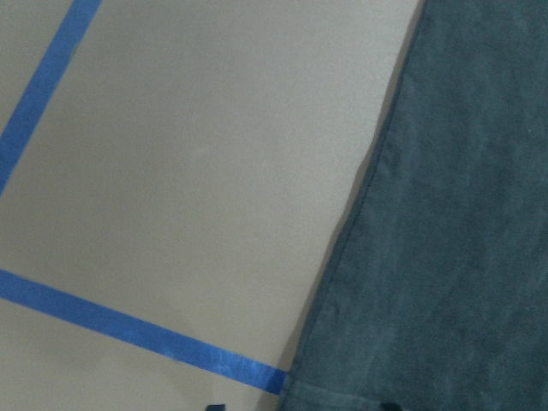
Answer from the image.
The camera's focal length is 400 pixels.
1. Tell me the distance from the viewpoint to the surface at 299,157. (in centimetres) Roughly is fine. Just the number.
18
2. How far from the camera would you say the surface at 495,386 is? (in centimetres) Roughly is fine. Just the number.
19
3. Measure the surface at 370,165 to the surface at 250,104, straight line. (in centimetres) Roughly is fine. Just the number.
6
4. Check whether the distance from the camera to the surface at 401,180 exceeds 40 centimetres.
Nope
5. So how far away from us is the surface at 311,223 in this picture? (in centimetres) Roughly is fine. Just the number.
18
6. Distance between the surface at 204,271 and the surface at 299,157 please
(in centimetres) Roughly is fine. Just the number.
6
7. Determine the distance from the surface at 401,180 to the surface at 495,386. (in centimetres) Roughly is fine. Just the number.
11
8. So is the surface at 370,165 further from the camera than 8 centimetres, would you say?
Yep
